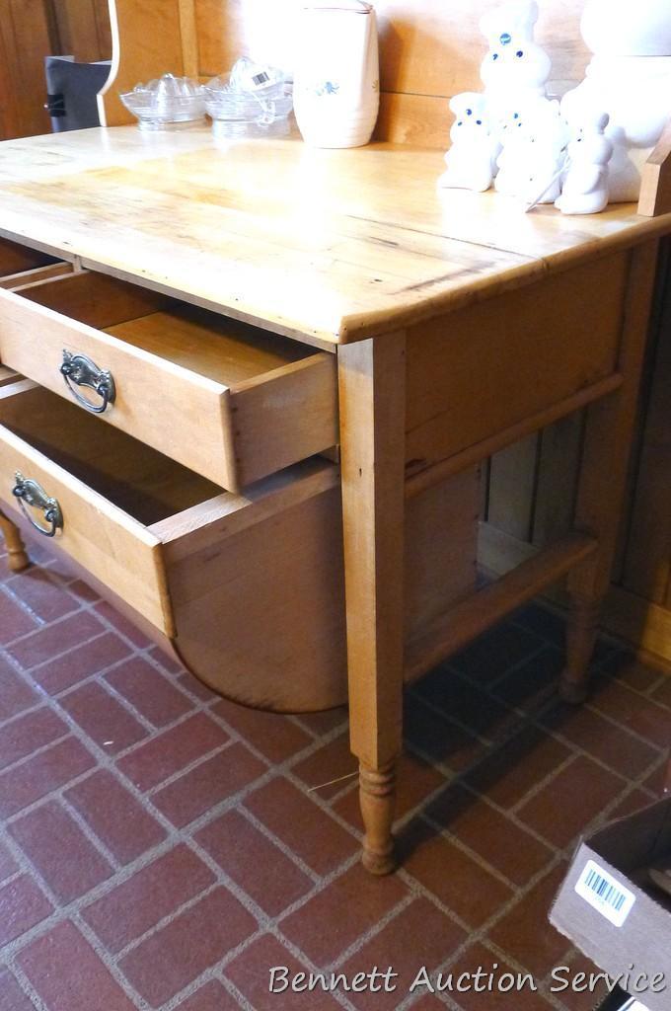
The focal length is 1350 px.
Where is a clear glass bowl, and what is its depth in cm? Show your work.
Position in the image: (249, 97)
Endpoints: (205, 103), (290, 91)
Size in pixels = √((290 − 205)² + (103 − 91)²) = 86 px
Real size ≈ 14.4 cm
Distance from the camera = focal length × real size / size in pixels = 1350 × 14.4 / 86 = 226.0 cm
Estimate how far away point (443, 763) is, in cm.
203.4
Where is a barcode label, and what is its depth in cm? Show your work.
Position in the image: (604, 894)
Endpoints: (583, 871), (627, 916)
Size in pixels = √((627 − 583)² + (916 − 871)²) = 63 px
Real size ≈ 6.7 cm
Distance from the camera = focal length × real size / size in pixels = 1350 × 6.7 / 63 = 143.6 cm
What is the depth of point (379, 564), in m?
1.600
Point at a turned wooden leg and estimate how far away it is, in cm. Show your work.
Position in the image: (375, 573)
Endpoints: (371, 342), (375, 872)
Size in pixels = √((375 − 371)² + (872 − 342)²) = 530 px
Real size ≈ 63.0 cm
Distance from the camera = focal length × real size / size in pixels = 1350 × 63.0 / 530 = 160.5 cm
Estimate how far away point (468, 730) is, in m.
2.100
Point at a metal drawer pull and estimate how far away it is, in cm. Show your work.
Position in the image: (37, 502)
Endpoints: (14, 474), (56, 529)
Size in pixels = √((56 − 14)² + (529 − 474)²) = 69 px
Real size ≈ 8.8 cm
Distance from the camera = focal length × real size / size in pixels = 1350 × 8.8 / 69 = 172.2 cm
